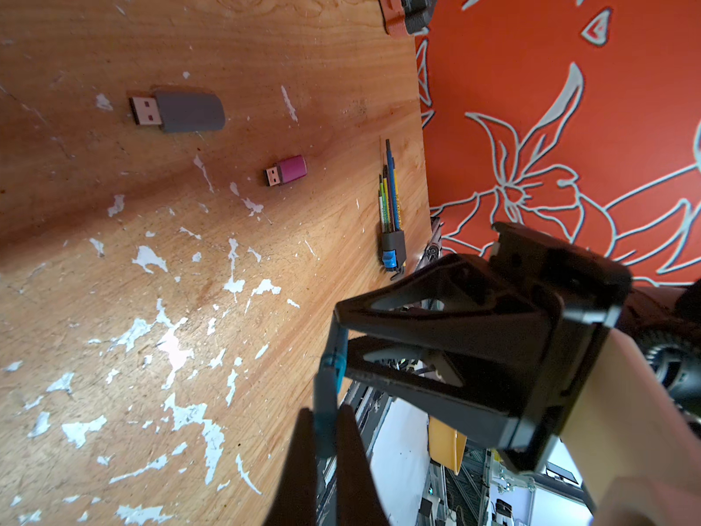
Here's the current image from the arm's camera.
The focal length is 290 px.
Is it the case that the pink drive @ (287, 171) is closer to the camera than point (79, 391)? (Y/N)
N
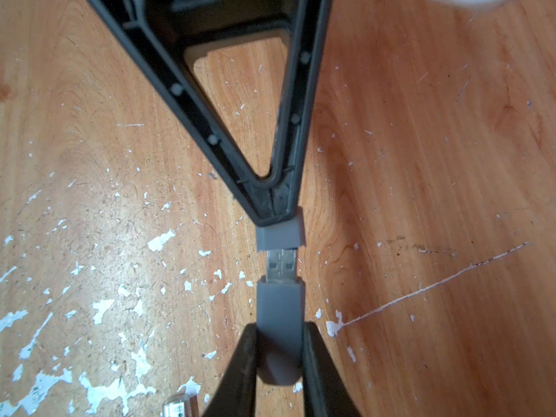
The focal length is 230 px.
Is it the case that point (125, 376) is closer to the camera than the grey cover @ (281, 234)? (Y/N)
N
